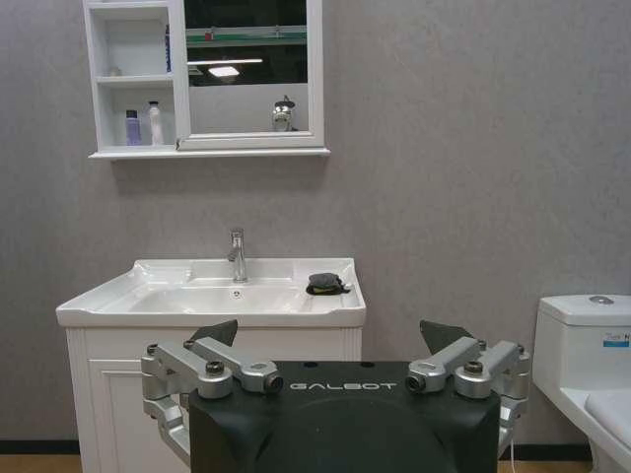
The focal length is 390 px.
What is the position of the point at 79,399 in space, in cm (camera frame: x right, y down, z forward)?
(-61.0, 42.5, 101.1)

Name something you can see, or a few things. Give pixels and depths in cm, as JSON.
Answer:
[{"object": "cabinet", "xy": [133, 152], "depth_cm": 124.9}, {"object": "dark folded towel", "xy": [327, 284], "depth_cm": 119.0}]

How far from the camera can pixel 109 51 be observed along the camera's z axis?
4.238 feet

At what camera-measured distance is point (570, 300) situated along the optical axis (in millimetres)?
1317

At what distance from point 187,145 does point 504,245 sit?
1.131 metres

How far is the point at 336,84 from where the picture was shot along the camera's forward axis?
4.244ft

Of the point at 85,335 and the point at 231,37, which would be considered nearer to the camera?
the point at 85,335

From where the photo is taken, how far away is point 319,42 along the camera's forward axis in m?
1.175

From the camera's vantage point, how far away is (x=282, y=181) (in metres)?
1.355

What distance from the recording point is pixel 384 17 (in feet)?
4.100

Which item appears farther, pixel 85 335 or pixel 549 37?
pixel 549 37

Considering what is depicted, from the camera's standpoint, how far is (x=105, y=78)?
48.74 inches

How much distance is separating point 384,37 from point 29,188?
1367 millimetres

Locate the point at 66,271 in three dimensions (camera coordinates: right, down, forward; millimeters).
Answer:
(-920, 123, 1447)

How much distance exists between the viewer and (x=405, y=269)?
1387 mm

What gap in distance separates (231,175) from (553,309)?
1189 millimetres

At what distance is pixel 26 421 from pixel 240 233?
4.030 ft
